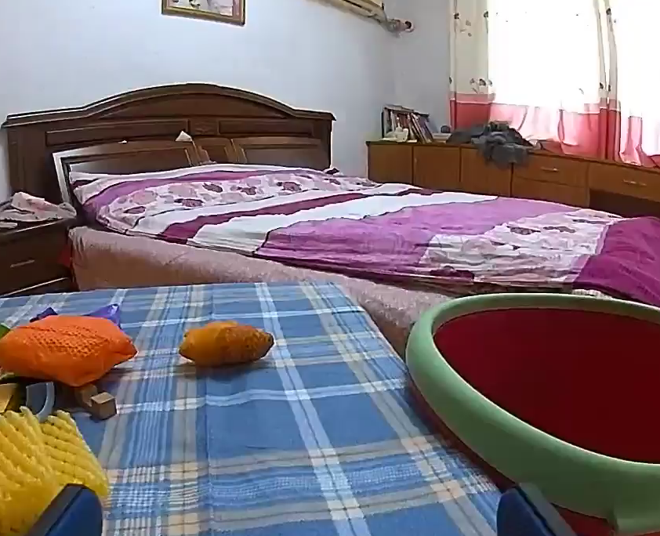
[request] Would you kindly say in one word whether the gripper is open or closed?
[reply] Open
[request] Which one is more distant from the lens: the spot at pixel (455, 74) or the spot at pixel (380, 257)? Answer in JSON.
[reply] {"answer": "spot at pixel (455, 74)"}
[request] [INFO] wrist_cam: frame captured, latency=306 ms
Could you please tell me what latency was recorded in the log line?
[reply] The recorded latency was 306 ms.
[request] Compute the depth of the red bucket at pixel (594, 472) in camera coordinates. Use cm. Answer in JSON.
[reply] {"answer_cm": 17.5}
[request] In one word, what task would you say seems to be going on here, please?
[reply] Tidying
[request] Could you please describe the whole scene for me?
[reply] This is a bedroom with a wooden bed covered in purple, white and pink patterned bedding, with wooden cabinets and a curtained window behind it. In the foreground, a surface covered in blue plaid cloth holds an orange mesh-like item, a brownish-orange object, some small blocks and yellow foam netting. A round container with a green rim and a dark red inside stands at the right.
